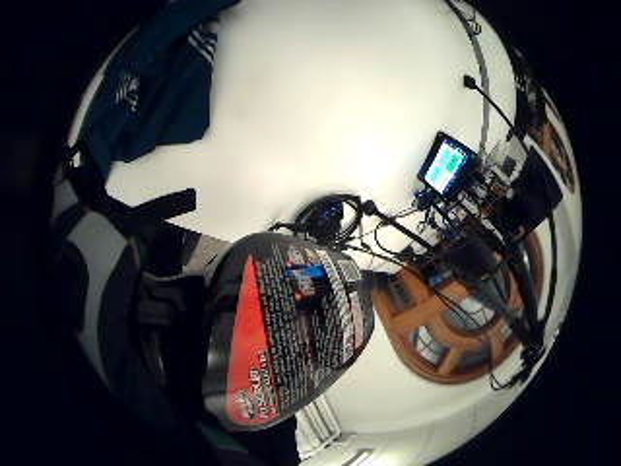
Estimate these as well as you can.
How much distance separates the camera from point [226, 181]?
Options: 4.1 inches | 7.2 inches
7.2 inches

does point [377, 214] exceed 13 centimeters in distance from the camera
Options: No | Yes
Yes

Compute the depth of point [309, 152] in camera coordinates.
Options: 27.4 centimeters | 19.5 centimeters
19.5 centimeters

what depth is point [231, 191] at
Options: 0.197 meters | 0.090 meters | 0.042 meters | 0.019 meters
0.197 meters

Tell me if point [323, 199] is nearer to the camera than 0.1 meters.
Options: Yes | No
No

